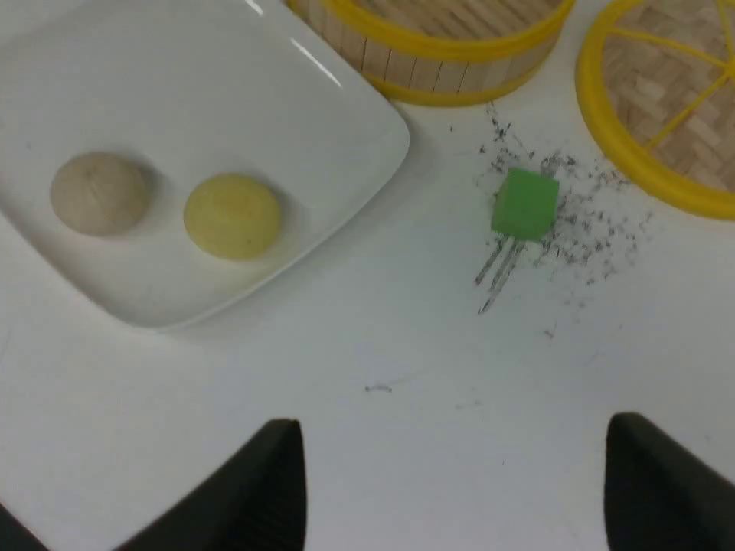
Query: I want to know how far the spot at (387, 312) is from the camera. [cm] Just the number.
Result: 41.8
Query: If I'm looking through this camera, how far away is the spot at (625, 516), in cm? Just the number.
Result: 10.7
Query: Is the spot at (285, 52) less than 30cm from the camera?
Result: No
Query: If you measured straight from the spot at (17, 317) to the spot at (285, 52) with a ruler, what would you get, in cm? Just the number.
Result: 23.8
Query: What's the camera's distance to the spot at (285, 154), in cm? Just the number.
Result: 45.3
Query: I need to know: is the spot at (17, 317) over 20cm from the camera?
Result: Yes
